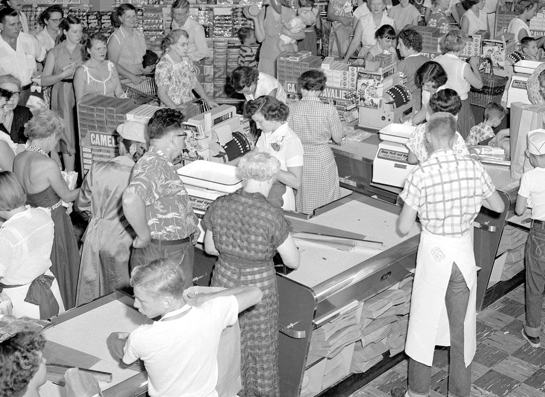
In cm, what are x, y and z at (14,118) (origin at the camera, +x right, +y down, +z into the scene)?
(-226, -71, 700)

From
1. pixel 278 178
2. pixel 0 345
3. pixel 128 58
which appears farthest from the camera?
pixel 128 58

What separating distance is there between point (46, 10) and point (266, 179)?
530cm

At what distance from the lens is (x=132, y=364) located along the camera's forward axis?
3.64 metres

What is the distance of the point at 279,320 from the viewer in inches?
170

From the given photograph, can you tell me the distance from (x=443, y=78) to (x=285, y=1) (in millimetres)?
4287

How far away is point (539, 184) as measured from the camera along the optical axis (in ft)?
16.0

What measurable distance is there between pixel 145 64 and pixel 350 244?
4.21 m

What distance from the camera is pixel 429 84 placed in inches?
238

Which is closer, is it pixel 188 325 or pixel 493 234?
pixel 188 325

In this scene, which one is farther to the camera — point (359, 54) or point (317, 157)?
point (359, 54)

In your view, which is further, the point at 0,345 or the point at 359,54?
the point at 359,54

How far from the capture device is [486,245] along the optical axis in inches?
212

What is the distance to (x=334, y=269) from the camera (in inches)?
174

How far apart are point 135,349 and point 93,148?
308 centimetres

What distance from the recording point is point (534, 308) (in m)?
5.25

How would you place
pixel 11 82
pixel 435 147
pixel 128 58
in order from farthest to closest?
pixel 128 58
pixel 11 82
pixel 435 147

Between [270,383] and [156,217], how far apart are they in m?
1.11

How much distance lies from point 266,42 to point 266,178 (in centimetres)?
510

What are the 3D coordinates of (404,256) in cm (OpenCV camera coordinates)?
(76, 33, 458)

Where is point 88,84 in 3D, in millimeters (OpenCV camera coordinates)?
(-1567, -971, 6757)

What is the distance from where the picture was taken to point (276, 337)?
4146 millimetres

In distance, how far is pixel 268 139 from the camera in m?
5.15
